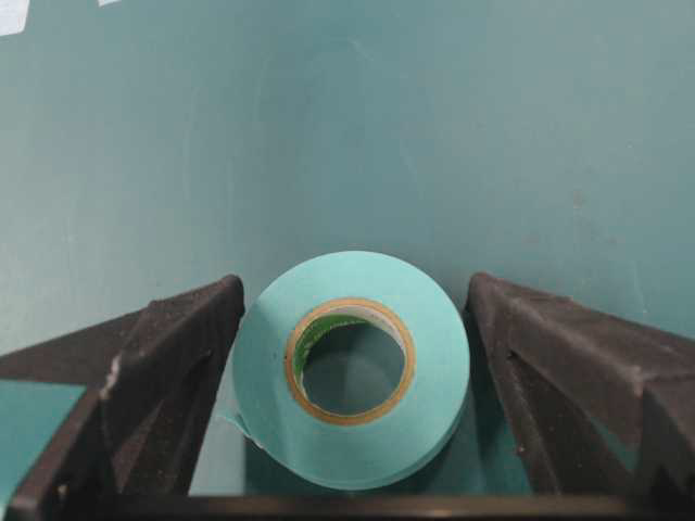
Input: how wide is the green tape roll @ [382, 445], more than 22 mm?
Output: yes
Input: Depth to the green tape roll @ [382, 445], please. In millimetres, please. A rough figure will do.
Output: 149
